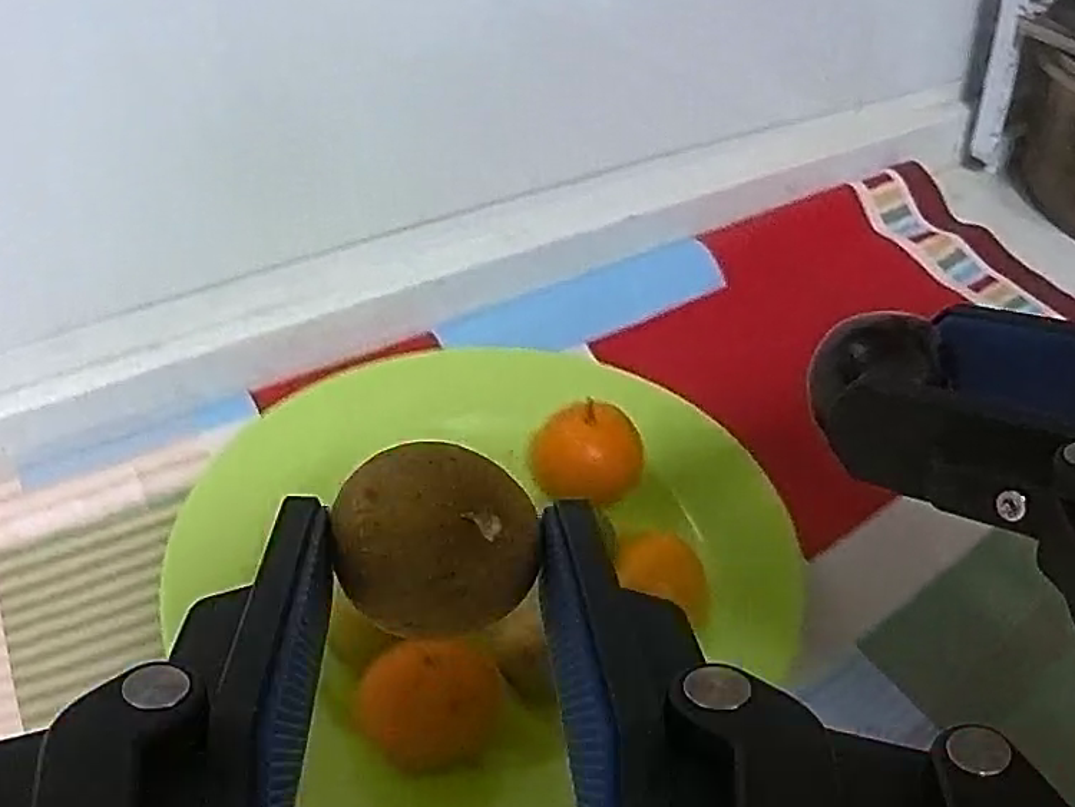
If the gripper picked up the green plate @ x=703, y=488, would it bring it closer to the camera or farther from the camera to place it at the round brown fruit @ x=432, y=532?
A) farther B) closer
B
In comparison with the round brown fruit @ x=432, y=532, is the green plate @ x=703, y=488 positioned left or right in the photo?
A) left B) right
B
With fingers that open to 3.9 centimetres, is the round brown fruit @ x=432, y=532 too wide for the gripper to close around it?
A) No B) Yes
A
